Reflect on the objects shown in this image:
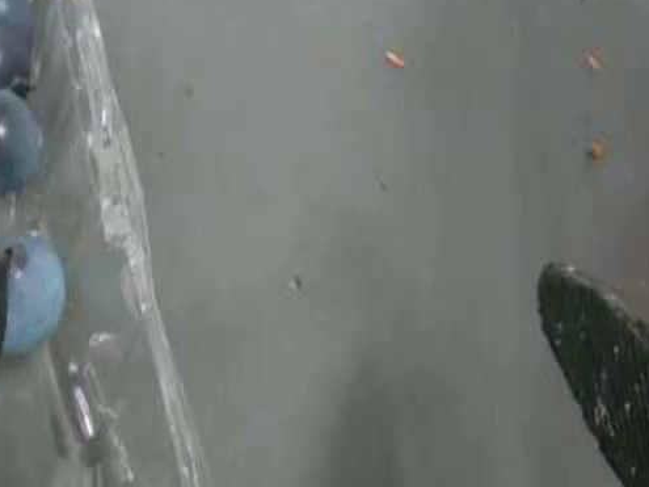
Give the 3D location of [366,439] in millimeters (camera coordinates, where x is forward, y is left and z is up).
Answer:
(159, -9, -36)

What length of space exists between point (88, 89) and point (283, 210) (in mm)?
65

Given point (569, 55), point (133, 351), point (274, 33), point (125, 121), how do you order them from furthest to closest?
point (569, 55), point (274, 33), point (125, 121), point (133, 351)

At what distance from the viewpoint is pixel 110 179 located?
0.17m

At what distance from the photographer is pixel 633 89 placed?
278 mm

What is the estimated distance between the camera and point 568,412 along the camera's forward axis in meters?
0.18

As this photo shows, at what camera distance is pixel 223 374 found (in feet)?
0.51

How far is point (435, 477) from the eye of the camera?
0.526ft

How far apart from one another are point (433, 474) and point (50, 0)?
0.517 ft

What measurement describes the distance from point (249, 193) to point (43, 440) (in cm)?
7.9

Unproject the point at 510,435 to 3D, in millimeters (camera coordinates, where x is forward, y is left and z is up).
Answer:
(174, -47, -37)

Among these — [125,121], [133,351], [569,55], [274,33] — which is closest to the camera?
[133,351]

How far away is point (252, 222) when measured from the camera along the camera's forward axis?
0.18 meters

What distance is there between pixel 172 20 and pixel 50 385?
110 mm

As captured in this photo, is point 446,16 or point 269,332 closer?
point 269,332

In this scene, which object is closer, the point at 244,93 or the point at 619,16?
the point at 244,93

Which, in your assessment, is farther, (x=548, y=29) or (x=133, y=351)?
(x=548, y=29)

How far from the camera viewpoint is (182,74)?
20.0cm

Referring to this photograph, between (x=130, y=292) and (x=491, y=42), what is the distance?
6.65 inches

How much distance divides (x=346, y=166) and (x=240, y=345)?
0.209 feet

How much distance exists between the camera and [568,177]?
236mm

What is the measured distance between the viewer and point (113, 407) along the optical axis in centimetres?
14.0

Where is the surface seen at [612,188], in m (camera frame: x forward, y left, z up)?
(0.240, -0.098, 0.014)
